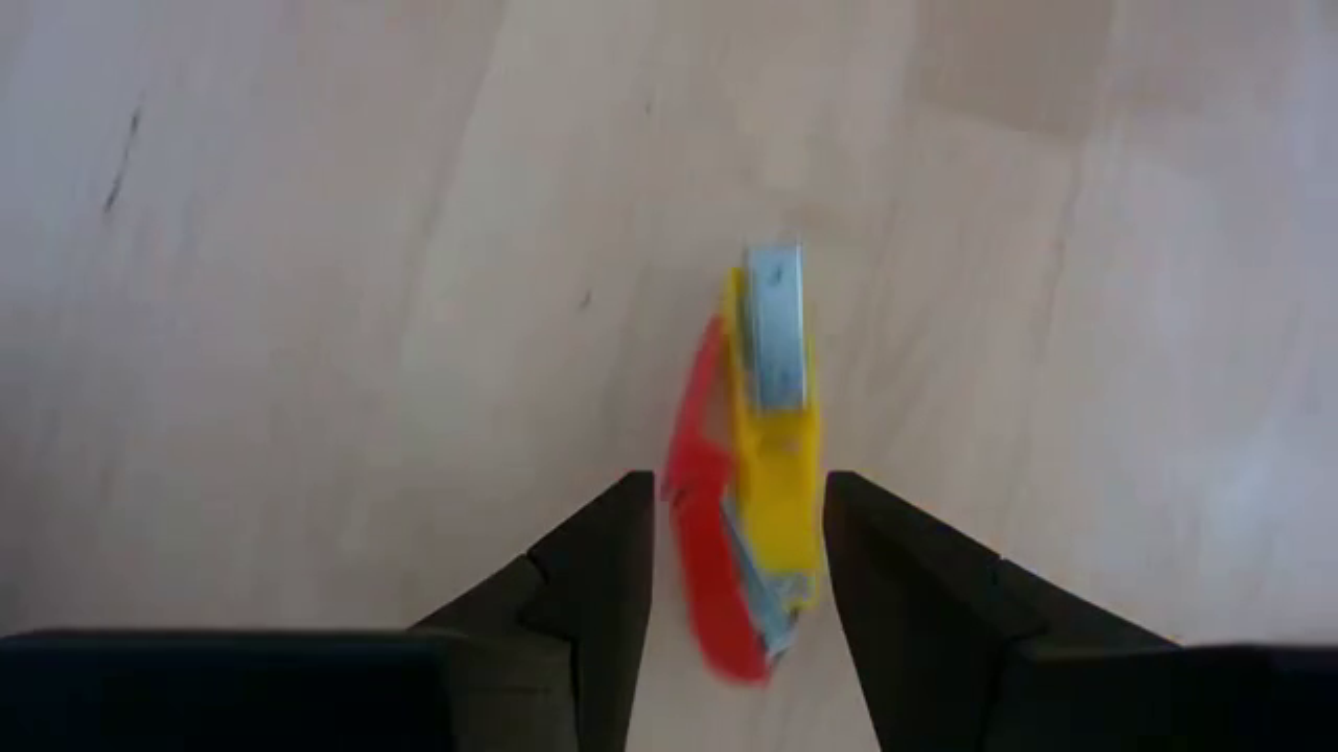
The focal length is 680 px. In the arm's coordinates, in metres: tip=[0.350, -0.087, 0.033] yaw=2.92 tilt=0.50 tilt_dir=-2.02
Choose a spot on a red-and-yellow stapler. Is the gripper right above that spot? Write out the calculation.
Red-and-yellow stapler: at (757, 464)
Spot straight below the gripper: (704, 496)
Offset right in the picture: about 0.011 m
Offset up in the picture: about 0.007 m
Picture right, in the arm's axes = (cos(yaw), sin(yaw)) = (cos(2.92), sin(2.92)) = (-0.976, 0.220)
Picture up, in the arm's axes = (-sin(yaw), cos(yaw)) = (-0.220, -0.976)
Move = offset right * picture right + offset up * picture up = 0.011 * (-0.976, 0.220) + 0.007 * (-0.220, -0.976) = (-0.012, -0.004) m
New position = tip + move = (0.350, -0.087) + (-0.012, -0.004) = (0.338, -0.091) m
Length of the move = sqrt((-0.012)^2 + (-0.004)^2) = 0.013 m
Lined up (within 0.02 m)? 0.013 < 0.02, so yes
